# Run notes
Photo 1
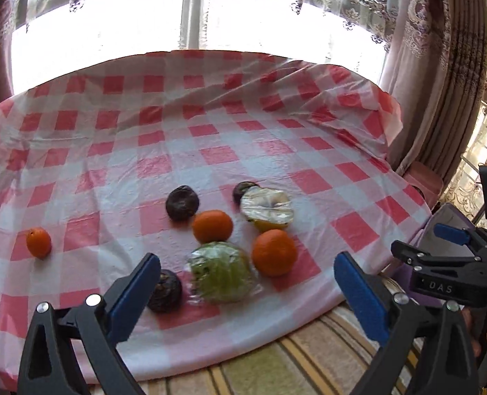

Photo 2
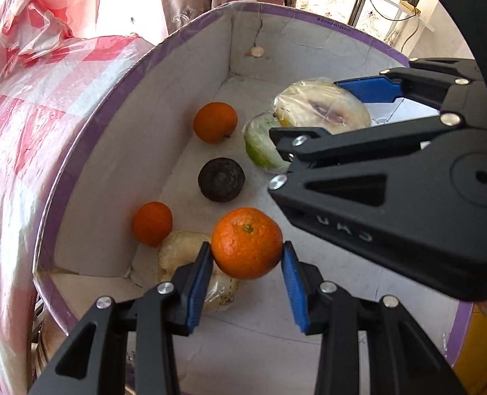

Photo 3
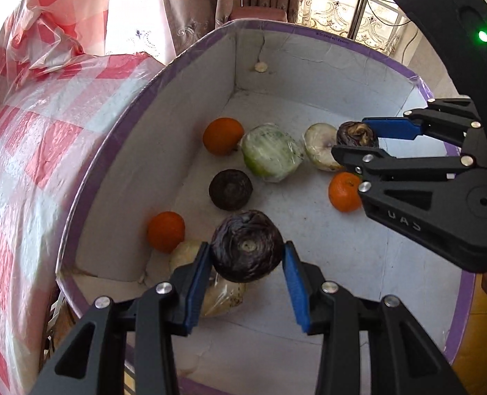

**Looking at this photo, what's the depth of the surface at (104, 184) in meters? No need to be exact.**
approximately 0.11 m

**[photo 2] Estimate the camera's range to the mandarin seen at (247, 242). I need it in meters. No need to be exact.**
approximately 0.10 m

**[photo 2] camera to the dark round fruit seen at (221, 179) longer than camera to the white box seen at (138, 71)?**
yes

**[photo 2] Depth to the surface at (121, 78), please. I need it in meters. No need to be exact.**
approximately 0.10 m

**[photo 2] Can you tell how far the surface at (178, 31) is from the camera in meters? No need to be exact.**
approximately 0.13 m

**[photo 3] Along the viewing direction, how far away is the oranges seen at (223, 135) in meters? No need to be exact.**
approximately 0.21 m

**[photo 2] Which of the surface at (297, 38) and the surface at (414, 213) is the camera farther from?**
the surface at (297, 38)

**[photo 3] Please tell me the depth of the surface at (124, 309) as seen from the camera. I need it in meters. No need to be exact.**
approximately 0.07 m

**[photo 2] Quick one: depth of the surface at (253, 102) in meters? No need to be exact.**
approximately 0.25 m

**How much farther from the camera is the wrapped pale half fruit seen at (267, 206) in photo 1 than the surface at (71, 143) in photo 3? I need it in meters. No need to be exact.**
0.12 m

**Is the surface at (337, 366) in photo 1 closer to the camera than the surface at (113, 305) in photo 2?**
no

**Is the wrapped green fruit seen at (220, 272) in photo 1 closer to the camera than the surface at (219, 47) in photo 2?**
yes

